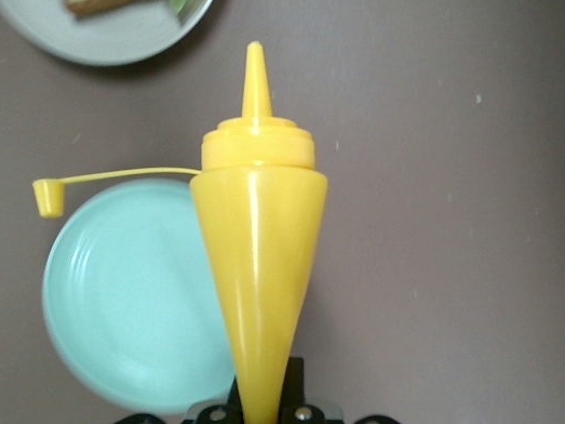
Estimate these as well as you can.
The range from the camera to the bottle near (260,252) is 4.9 in.
A straight line from the bottle near (260,252) to the beige plate near (116,30) would be 12.4 in long.
Taking depth into account, the spot at pixel (188,211) and the spot at pixel (12,328) are 8.2 in apart.
Along the camera's viewing axis, the beige plate near (116,30) is 14.1 in out.
The spot at pixel (26,11) appears at a camera distance of 13.9 in.
By my estimate, the spot at pixel (545,367) is 14.3 in from the camera.
The picture puts the spot at pixel (188,211) at a depth of 14.4 in.
